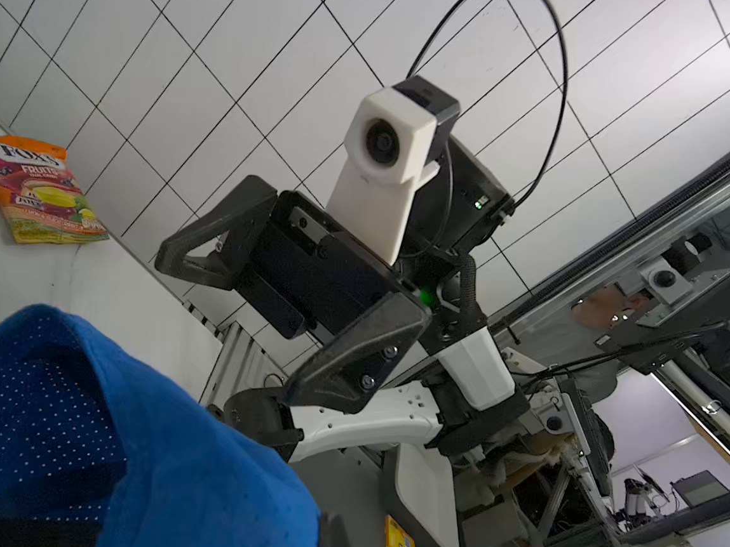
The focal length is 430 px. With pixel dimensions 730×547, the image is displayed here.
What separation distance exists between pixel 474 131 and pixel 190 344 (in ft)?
1.641

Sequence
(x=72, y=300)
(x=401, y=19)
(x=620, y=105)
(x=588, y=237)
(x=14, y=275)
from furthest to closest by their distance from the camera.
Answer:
(x=588, y=237) → (x=620, y=105) → (x=401, y=19) → (x=72, y=300) → (x=14, y=275)

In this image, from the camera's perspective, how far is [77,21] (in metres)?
0.541

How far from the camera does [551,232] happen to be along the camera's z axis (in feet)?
2.289

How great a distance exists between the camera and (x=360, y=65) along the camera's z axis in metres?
0.592

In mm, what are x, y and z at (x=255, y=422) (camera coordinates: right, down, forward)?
(-116, 147, 428)

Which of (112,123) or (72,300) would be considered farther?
(112,123)

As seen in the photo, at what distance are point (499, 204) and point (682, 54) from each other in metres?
0.474

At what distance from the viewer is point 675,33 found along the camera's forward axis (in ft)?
2.001

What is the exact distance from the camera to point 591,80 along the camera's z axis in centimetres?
62.1

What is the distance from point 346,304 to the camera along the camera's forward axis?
243 mm

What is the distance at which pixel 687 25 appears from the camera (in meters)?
0.608

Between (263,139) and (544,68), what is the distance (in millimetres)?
376

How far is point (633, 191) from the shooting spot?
682mm

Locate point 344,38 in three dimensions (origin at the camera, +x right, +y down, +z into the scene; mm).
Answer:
(-33, -287, 578)

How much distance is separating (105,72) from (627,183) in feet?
2.453

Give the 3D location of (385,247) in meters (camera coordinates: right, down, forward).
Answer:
(0.009, -0.013, 0.243)

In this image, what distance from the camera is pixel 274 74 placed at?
58.7 cm

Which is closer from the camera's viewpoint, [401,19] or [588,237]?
[401,19]

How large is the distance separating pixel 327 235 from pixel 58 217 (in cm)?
44.5

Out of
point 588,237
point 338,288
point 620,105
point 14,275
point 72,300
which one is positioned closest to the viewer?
point 338,288

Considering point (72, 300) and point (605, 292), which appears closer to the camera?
point (72, 300)

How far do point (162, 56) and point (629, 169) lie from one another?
66.0 centimetres
